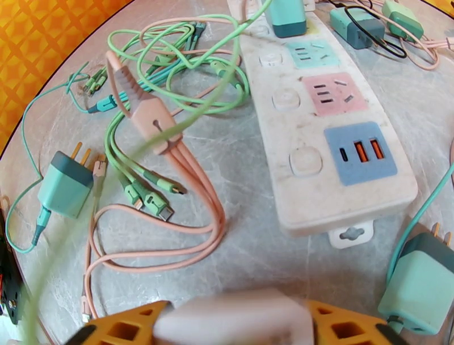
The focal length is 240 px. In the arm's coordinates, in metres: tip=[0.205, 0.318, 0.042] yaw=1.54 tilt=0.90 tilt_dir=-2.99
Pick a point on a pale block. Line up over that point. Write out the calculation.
Pale block: pixel (233, 315)
Going straight down, the gripper lands at: (239, 304)
Error right in the picture ≈ 0.005 m (measured in the arm's xy plane; from this camera angle, the point appears left of the landing spot)
Error up in the picture ≈ -0.001 m
Picture right, in the arm's axes = (cos(yaw), sin(yaw)) = (cos(1.54), sin(1.54)) = (0.031, 1.000)
Picture up, in the arm's axes = (-sin(yaw), cos(yaw)) = (-1.000, 0.031)
Move = error right * picture right + error up * picture up = 0.005 * (0.031, 1.000) + (-0.001) * (-1.000, 0.031) = (0.001, 0.005) m
New position = tip + move = (0.205, 0.318) + (0.001, 0.005) = (0.206, 0.323) m
Length of the move = sqrt(0.001^2 + 0.005^2) = 0.005 m
Lined up already (within 0.02 m)? 0.005 < 0.02, so yes
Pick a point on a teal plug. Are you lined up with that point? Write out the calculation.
Teal plug: pixel (286, 13)
Going straight down, the gripper lands at: (239, 304)
Error right in the picture ≈ 0.043 m
Error up in the picture ≈ 0.173 m
Picture right, in the arm's axes = (cos(yaw), sin(yaw)) = (cos(1.54), sin(1.54)) = (0.031, 1.000)
Picture up, in the arm's axes = (-sin(yaw), cos(yaw)) = (-1.000, 0.031)
Move = error right * picture right + error up * picture up = 0.043 * (0.031, 1.000) + 0.173 * (-1.000, 0.031) = (-0.172, 0.048) m
New position = tip + move = (0.205, 0.318) + (-0.172, 0.048) = (0.033, 0.366) m
Length of the move = sqrt((-0.172)^2 + 0.048^2) = 0.179 m
Lined up (within 0.02 m)? 0.179 >= 0.02, so no
